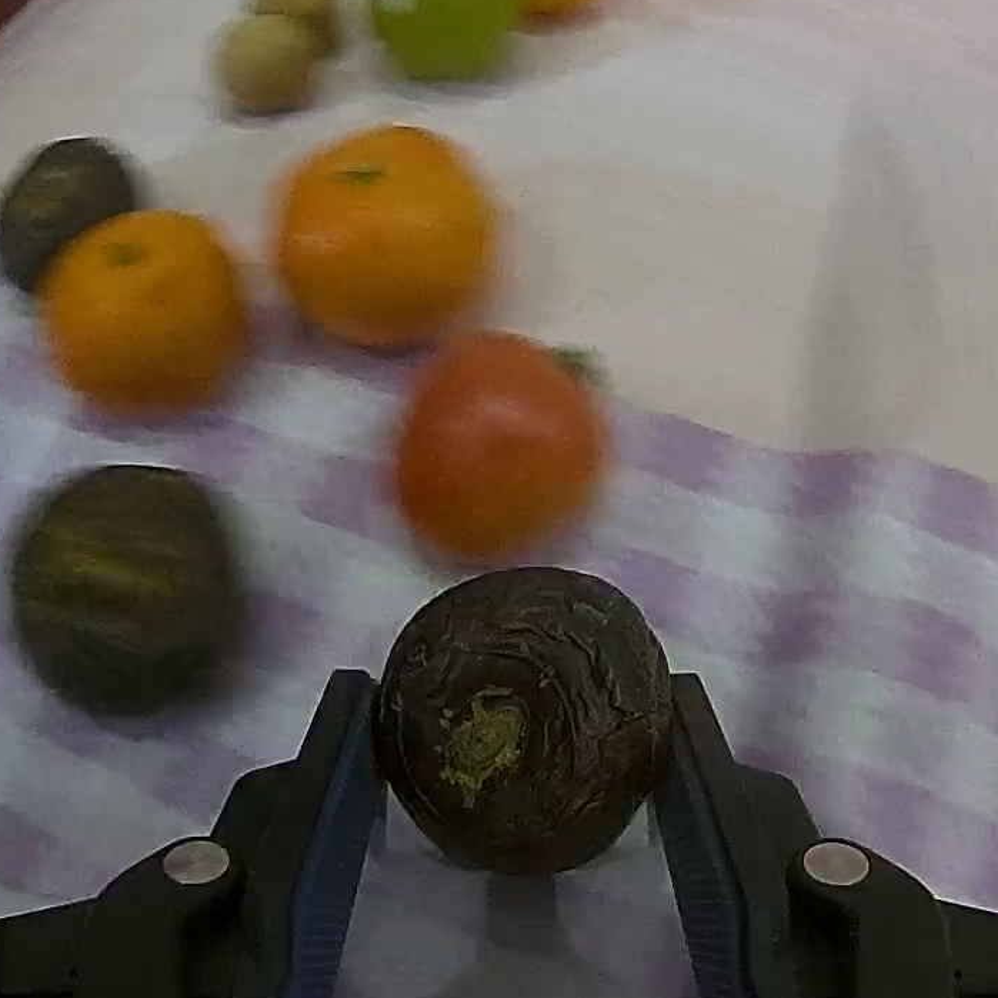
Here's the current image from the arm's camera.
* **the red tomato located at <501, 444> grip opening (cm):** 3.1
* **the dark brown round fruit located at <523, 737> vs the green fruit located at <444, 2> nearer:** dark brown round fruit
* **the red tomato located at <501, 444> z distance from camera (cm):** 12.2
